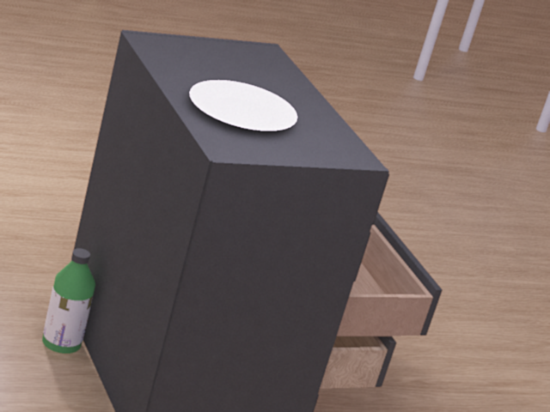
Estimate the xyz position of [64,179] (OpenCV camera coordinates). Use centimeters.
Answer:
(-44.4, -5.5, 308.5)

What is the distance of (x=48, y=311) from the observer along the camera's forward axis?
8.242ft

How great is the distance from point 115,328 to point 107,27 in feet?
5.39

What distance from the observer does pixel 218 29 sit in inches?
161.72

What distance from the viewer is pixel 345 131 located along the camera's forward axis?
2.31 metres

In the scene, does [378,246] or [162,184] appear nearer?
[162,184]

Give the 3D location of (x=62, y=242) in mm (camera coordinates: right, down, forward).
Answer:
(-414, 71, 2854)

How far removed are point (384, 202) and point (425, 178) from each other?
0.735 feet

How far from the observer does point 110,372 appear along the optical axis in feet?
8.00

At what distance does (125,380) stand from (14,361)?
220 mm

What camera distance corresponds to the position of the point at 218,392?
7.603 feet

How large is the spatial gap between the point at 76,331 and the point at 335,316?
475 mm

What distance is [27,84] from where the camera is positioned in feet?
11.36

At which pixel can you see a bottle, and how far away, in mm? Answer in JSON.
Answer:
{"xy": [70, 305], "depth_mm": 2477}

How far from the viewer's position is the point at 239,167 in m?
2.11

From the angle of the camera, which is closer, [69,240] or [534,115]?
[69,240]

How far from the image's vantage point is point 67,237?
113.26 inches

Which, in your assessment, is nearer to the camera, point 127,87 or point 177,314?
point 177,314
